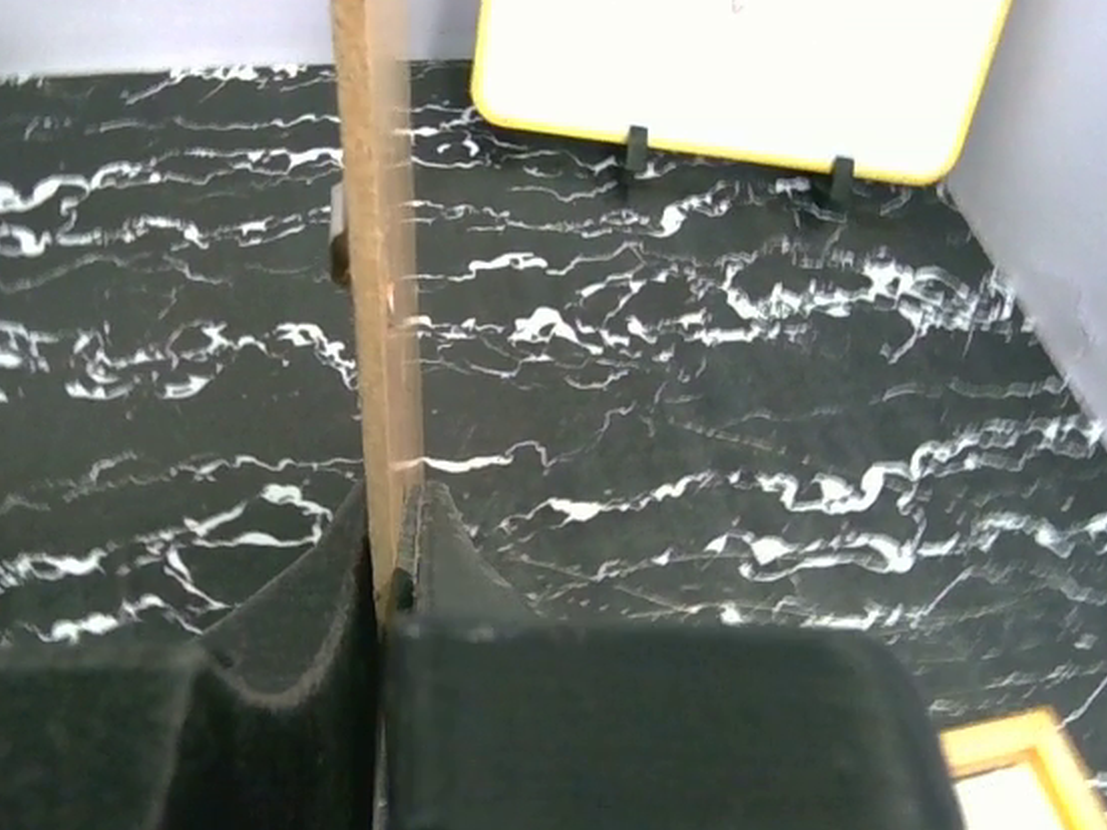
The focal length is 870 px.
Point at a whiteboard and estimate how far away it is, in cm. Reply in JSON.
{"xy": [757, 27], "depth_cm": 58.4}
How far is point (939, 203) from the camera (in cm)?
65.0
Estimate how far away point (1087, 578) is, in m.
0.50
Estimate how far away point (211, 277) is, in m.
0.54
